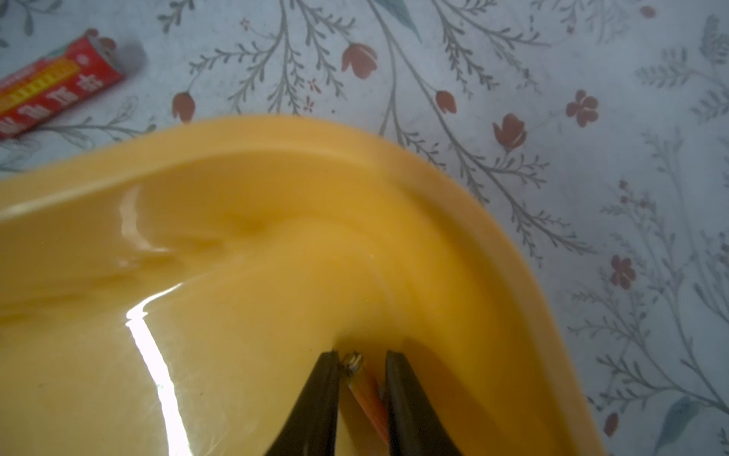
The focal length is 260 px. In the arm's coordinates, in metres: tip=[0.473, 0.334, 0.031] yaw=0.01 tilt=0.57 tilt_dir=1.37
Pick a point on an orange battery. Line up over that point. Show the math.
Orange battery: pixel (365, 389)
Spot straight below the gripper: (361, 363)
Error right in the image ~ 0.001 m
Error up in the image ~ -0.009 m
Image right, in the arm's axes = (cos(yaw), sin(yaw)) = (cos(0.01), sin(0.01)) = (1.000, 0.010)
Image up, in the arm's axes = (-sin(yaw), cos(yaw)) = (-0.010, 1.000)
Move = error right * image right + error up * image up = 0.001 * (1.000, 0.010) + (-0.009) * (-0.010, 1.000) = (0.001, -0.009) m
New position = tip + move = (0.473, 0.334) + (0.001, -0.009) = (0.474, 0.325) m
Length of the move = sqrt(0.001**2 + (-0.009)**2) = 0.009 m
Lined up before moving (within 0.02 m)? 0.009 < 0.02, so yes
